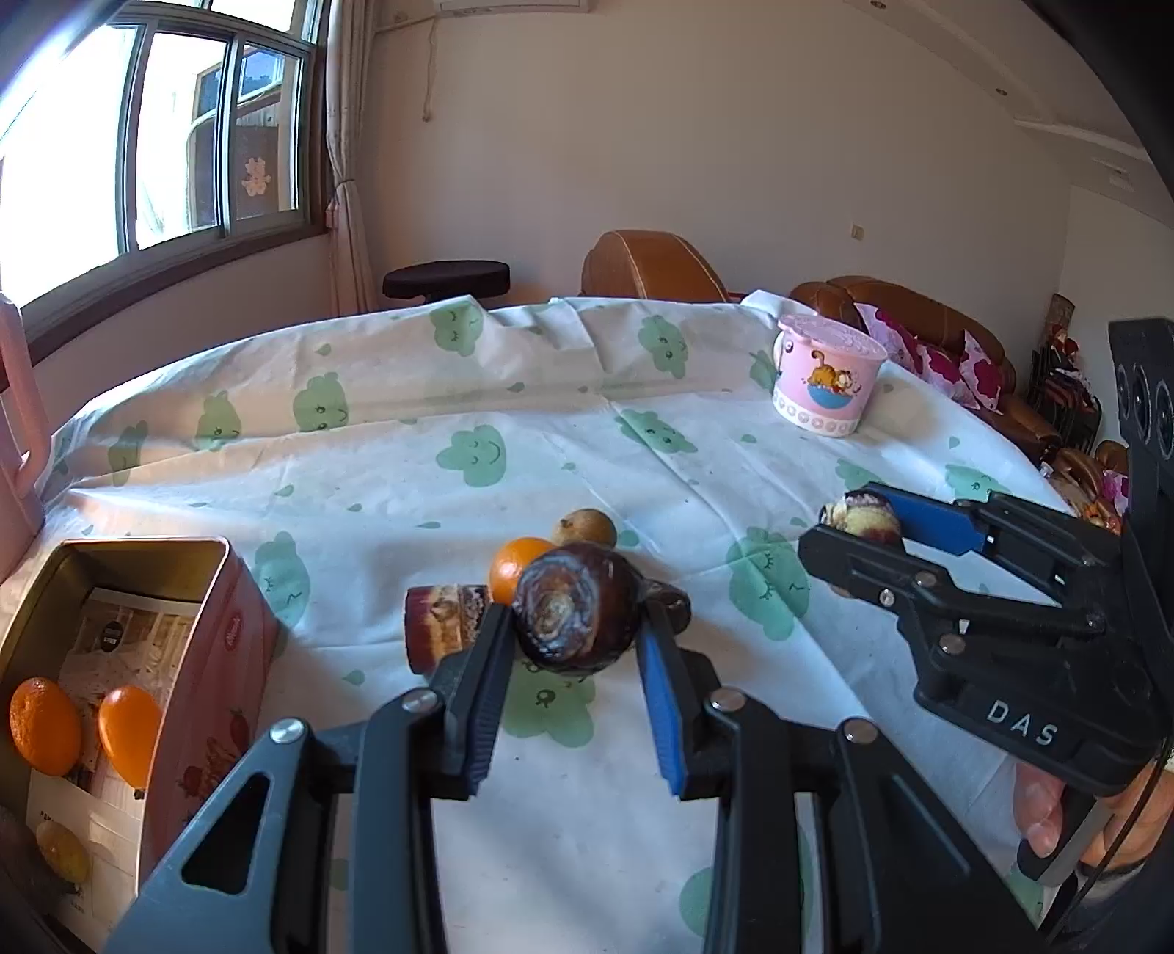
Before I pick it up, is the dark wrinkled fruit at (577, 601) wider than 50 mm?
no
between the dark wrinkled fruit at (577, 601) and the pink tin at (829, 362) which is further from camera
pink tin
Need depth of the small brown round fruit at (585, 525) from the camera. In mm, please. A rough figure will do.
199
